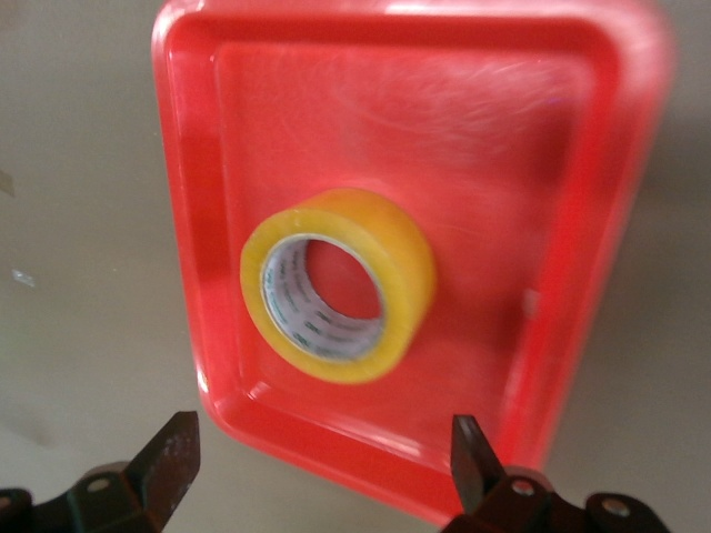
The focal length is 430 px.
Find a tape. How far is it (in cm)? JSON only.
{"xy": [334, 347], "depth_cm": 27.6}
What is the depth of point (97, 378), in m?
0.490
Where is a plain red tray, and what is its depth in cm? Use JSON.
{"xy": [497, 117], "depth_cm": 21.6}
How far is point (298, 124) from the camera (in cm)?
26.4
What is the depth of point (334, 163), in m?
0.265
